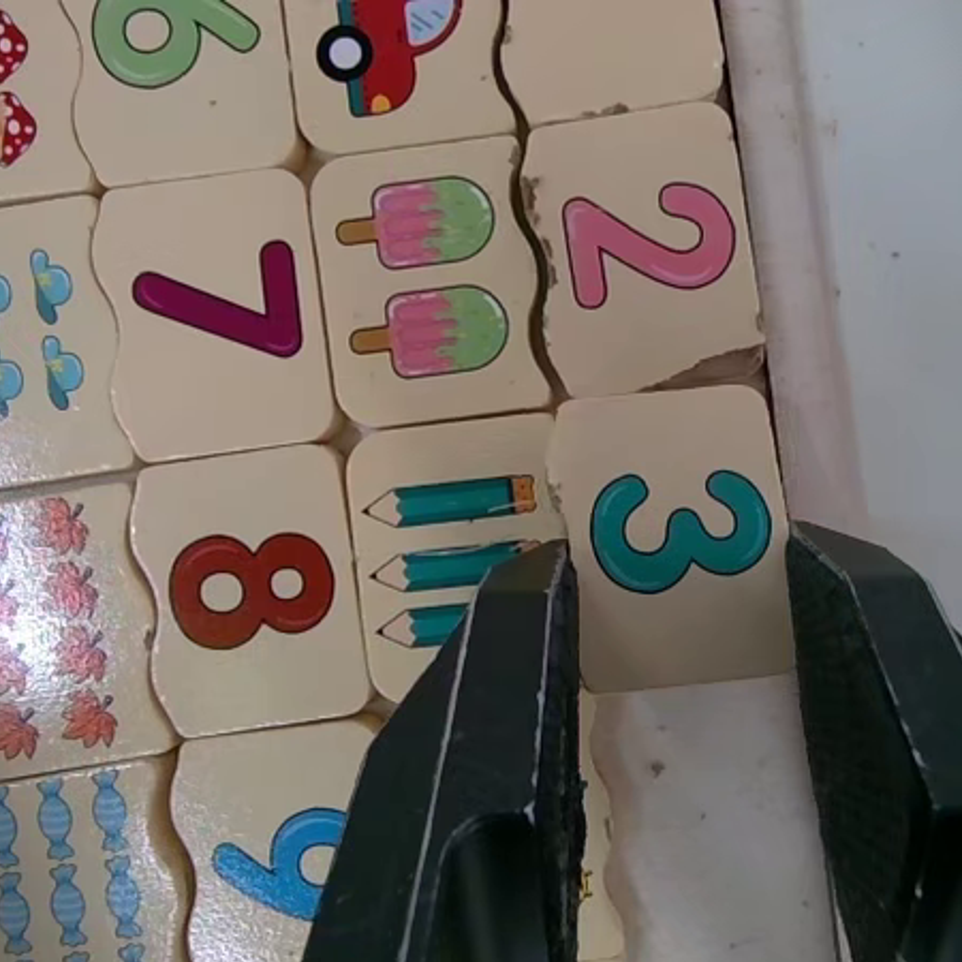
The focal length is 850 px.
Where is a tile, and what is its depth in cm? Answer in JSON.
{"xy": [426, 255], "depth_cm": 10.7}
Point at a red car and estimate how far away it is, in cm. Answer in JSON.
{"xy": [368, 52], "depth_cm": 10.7}
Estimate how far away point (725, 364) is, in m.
0.107
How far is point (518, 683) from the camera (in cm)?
7.1
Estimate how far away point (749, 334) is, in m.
0.106
